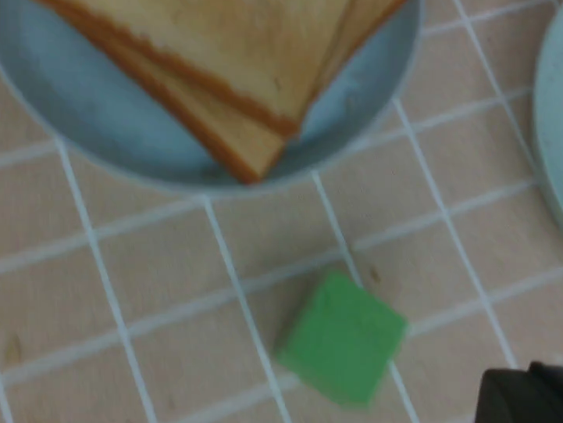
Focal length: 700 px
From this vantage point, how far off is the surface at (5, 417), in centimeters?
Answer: 26.7 centimeters.
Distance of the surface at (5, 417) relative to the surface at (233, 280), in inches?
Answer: Best guess: 4.1 inches.
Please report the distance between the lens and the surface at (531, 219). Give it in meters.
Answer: Somewhere near 0.333 meters.
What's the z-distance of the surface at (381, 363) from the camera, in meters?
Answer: Close to 0.253 meters.
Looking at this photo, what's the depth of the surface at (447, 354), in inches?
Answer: 12.0 inches or so.
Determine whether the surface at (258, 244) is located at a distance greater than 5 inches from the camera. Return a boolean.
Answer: true
